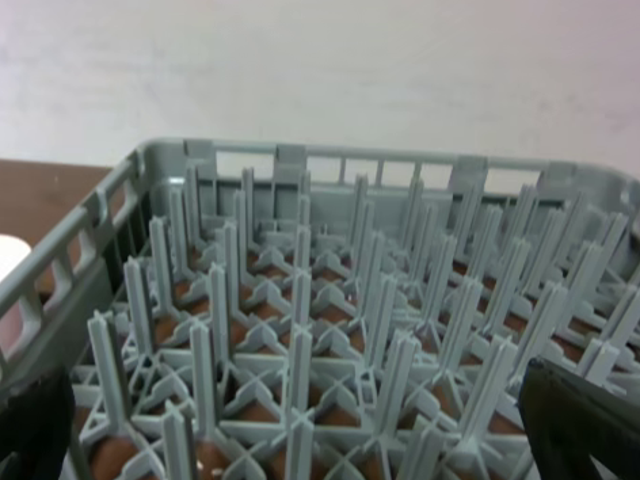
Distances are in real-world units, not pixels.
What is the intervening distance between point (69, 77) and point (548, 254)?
1.950ft

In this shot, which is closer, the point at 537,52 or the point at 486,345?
the point at 486,345

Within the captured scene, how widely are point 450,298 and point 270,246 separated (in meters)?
0.17

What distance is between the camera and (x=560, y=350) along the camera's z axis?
0.33m

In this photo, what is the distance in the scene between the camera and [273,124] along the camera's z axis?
57.9 centimetres

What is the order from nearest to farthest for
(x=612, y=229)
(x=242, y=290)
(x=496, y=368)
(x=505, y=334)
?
(x=496, y=368), (x=505, y=334), (x=242, y=290), (x=612, y=229)

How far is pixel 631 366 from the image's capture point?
32.4 centimetres

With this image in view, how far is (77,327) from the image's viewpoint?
288 mm

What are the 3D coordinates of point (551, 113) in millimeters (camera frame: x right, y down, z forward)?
(290, -160, 566)

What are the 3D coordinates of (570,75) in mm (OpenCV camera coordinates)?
(301, -199, 543)

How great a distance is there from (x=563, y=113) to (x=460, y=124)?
0.13m

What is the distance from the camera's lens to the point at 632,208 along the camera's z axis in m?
0.43

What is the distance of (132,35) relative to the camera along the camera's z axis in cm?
52.9

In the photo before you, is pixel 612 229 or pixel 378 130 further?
pixel 378 130

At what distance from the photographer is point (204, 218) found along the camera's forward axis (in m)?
0.47

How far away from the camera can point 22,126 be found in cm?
58.9

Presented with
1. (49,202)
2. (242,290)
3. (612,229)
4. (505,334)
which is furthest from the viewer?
(49,202)

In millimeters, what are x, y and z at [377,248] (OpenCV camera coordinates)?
(41, 6, 323)

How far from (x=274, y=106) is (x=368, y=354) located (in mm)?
378

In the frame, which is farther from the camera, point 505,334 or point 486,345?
point 505,334

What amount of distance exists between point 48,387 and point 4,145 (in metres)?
0.68

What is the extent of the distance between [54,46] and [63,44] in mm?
12

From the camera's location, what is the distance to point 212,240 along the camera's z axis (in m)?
0.45
